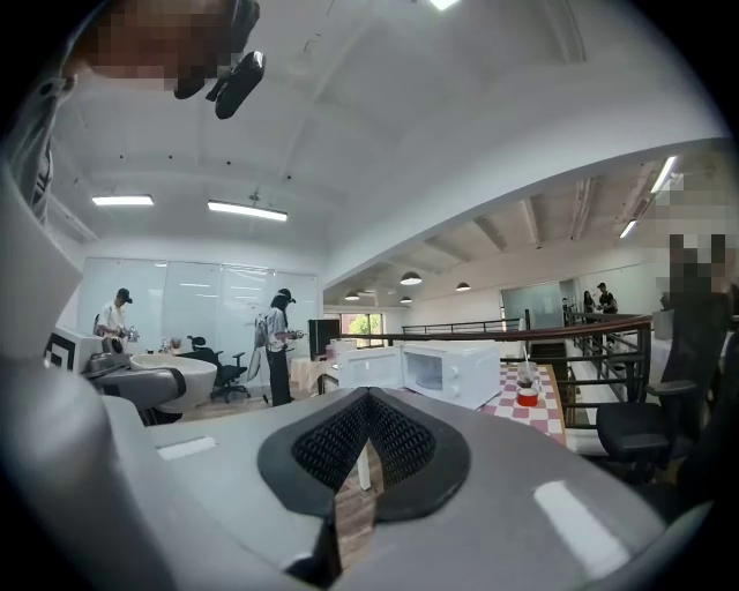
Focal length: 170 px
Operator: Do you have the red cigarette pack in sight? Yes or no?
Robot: no
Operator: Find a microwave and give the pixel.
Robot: 447,371
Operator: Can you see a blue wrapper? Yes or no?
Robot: no
